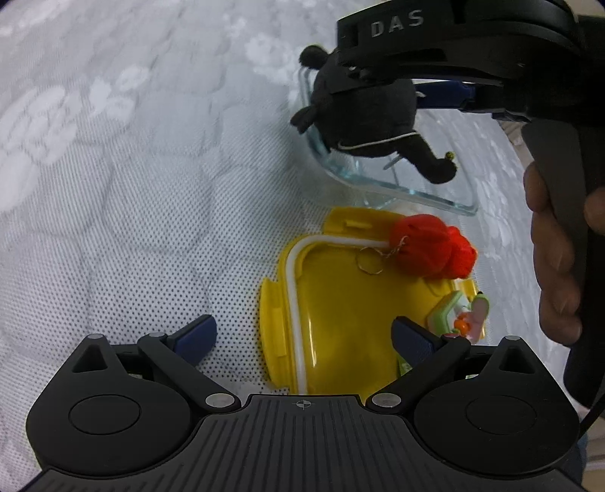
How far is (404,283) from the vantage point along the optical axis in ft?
0.734

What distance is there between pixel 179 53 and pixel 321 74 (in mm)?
171

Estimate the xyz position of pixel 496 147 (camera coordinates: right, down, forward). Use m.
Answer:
(0.493, -0.262, 0.563)

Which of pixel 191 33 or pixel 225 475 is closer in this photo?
pixel 225 475

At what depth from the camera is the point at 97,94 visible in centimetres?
16.0

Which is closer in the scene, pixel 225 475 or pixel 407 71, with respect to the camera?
pixel 225 475

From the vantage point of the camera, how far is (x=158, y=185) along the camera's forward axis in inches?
6.46

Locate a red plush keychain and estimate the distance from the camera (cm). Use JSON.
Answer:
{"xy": [431, 250], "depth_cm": 19.6}

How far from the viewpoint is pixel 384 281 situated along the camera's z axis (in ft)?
0.705

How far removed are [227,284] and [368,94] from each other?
0.448ft

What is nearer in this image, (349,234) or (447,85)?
(447,85)

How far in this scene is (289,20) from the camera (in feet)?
1.120

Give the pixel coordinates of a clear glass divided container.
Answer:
[397,186]

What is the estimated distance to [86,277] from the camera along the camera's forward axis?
0.407 feet

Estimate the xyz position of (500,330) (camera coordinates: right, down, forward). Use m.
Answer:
(0.248, 0.101, 0.283)

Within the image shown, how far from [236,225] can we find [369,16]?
142 mm

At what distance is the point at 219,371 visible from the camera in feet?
0.464

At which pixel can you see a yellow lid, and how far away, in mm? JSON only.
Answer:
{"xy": [340, 322], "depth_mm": 185}

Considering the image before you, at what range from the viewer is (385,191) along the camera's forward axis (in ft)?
0.633

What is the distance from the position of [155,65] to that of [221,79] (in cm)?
6.8
